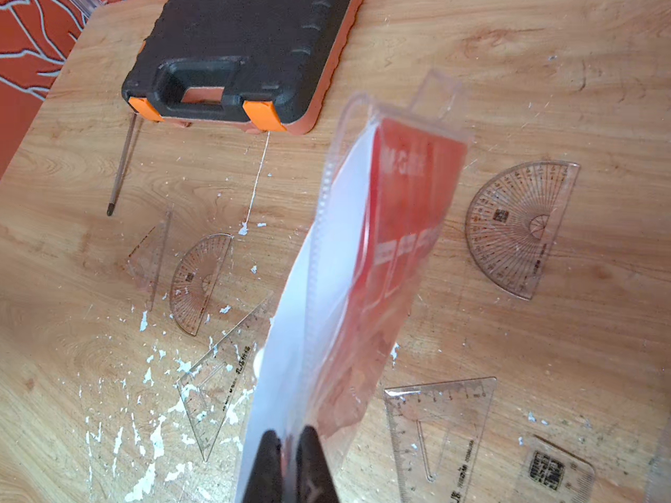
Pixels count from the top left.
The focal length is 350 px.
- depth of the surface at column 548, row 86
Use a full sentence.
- From the lens, the surface at column 548, row 86 is about 300 millimeters away.
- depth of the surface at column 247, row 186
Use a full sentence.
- From the lens, the surface at column 247, row 186 is about 367 millimeters away.
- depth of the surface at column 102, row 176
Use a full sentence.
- From the lens, the surface at column 102, row 176 is about 460 millimeters away.
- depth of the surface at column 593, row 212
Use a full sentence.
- From the lens, the surface at column 593, row 212 is about 260 millimeters away.
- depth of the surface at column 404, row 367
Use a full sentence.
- From the lens, the surface at column 404, row 367 is about 262 millimeters away.
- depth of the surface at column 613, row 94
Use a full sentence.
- From the lens, the surface at column 613, row 94 is about 282 millimeters away.
